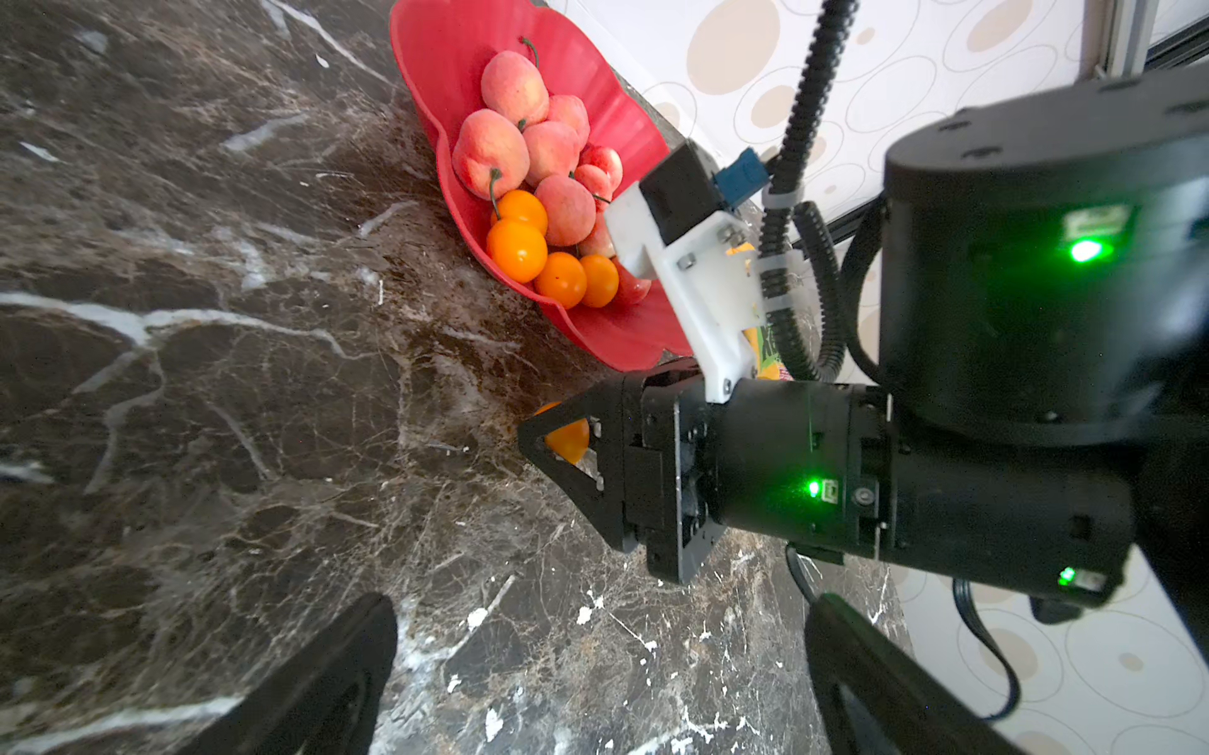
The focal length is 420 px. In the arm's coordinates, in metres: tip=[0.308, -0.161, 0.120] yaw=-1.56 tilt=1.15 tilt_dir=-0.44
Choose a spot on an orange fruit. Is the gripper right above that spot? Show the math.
Orange fruit: pixel (514, 240)
Going straight down, the gripper lands at: (398, 618)
Error right in the picture ≈ 0.006 m
Error up in the picture ≈ 0.161 m
Picture right, in the arm's axes = (cos(yaw), sin(yaw)) = (cos(-1.56), sin(-1.56)) = (0.011, -1.000)
Picture up, in the arm's axes = (-sin(yaw), cos(yaw)) = (1.000, 0.011)
Move = error right · picture right + error up · picture up = 0.006 · (0.011, -1.000) + 0.161 · (1.000, 0.011) = (0.161, -0.004) m
Target = tip + move = (0.308, -0.161) + (0.161, -0.004) = (0.469, -0.165) m
Length of the move = √(0.161² + (-0.004)²) = 0.161 m
Lined up (within 0.02 m)? 0.161 ≥ 0.02, so no
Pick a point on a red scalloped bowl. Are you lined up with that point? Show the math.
Red scalloped bowl: pixel (447, 35)
Going straight down, the gripper lands at: (398, 618)
Error right in the picture ≈ -0.051 m, ignoring height (the point only appears right of the landing spot because of the viewpoint)
Error up in the picture ≈ 0.257 m
Picture right, in the arm's axes = (cos(yaw), sin(yaw)) = (cos(-1.56), sin(-1.56)) = (0.011, -1.000)
Picture up, in the arm's axes = (-sin(yaw), cos(yaw)) = (1.000, 0.011)
Move = error right · picture right + error up · picture up = -0.051 · (0.011, -1.000) + 0.257 · (1.000, 0.011) = (0.256, 0.054) m
Target = tip + move = (0.308, -0.161) + (0.256, 0.054) = (0.564, -0.107) m
Length of the move = √(0.256² + 0.054²) = 0.262 m
Lined up (within 0.02 m)? 0.262 ≥ 0.02, so no
